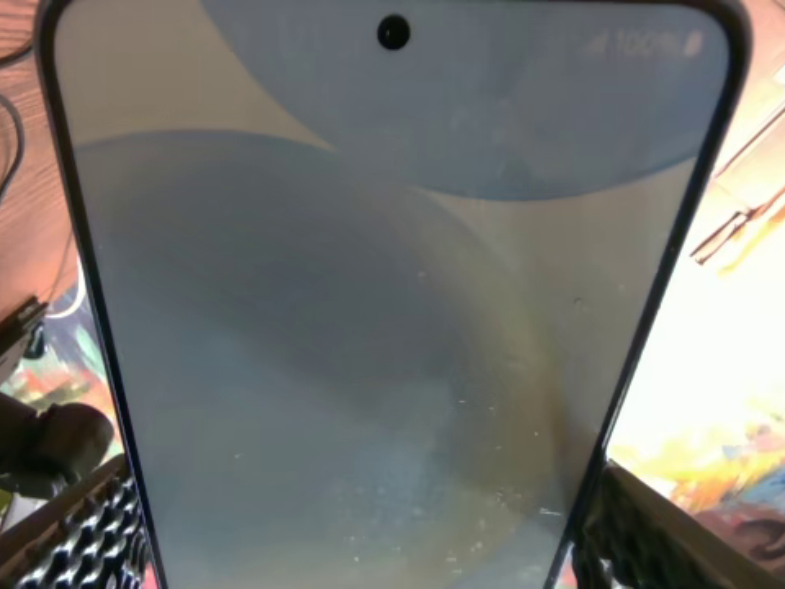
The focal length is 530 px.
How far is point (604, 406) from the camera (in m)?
0.07
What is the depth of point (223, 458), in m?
0.08
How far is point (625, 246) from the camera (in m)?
0.06
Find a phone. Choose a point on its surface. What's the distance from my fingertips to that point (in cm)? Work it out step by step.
Where the fingertips would meet: at (334, 483), depth ≈ 9.5 cm
Phone: at (388, 179), depth ≈ 6.3 cm
Ahead = object depth - fingertip depth = 6.3 - 9.5 = -3.2 cm
Right of the fingertips ≈ 0.7 cm
Down from the fingertips ≈ -4.7 cm
Total distance = √(ahead² + right² + down²) = √((-3.2)² + 0.7² + (-4.7)²) = 5.7 cm
